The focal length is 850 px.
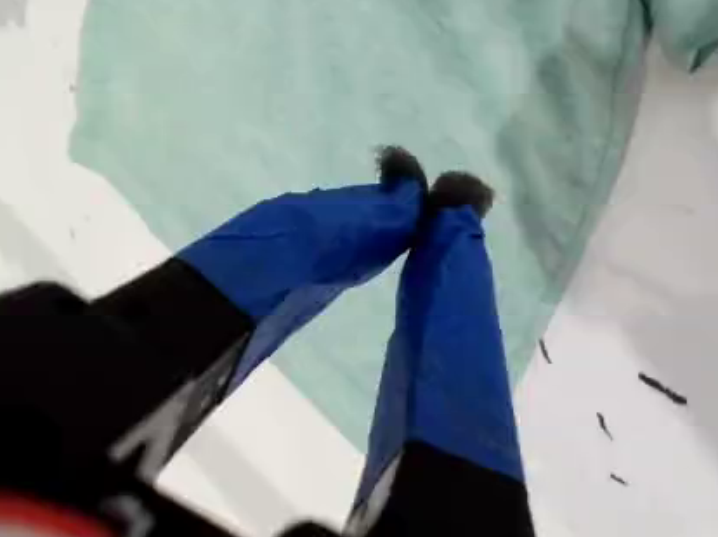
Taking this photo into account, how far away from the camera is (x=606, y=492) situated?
0.27m

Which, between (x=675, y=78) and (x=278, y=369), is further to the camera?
(x=278, y=369)

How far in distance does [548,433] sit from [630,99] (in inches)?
4.46

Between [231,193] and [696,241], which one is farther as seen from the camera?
[231,193]

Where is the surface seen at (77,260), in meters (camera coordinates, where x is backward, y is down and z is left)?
(-0.455, -0.004, 0.146)

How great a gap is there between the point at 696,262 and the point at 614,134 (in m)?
0.04

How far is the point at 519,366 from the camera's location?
0.28 meters

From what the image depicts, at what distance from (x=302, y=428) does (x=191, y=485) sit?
88mm

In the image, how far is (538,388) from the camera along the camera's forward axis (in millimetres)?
280

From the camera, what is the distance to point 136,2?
0.38m

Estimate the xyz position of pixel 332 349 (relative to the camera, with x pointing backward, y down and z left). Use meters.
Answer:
(-0.345, 0.033, 0.011)

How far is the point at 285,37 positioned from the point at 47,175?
191mm

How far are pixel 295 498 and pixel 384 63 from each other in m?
0.19

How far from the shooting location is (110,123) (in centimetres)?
40.7

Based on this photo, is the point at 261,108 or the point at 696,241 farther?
the point at 261,108

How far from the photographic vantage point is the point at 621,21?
22.7 centimetres

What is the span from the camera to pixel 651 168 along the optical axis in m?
0.24

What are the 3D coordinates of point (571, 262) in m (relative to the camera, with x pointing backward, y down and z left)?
(-0.260, -0.002, -0.066)

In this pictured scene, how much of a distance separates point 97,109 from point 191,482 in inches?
7.23

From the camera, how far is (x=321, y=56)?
0.32 meters

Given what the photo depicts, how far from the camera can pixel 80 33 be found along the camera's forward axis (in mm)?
409
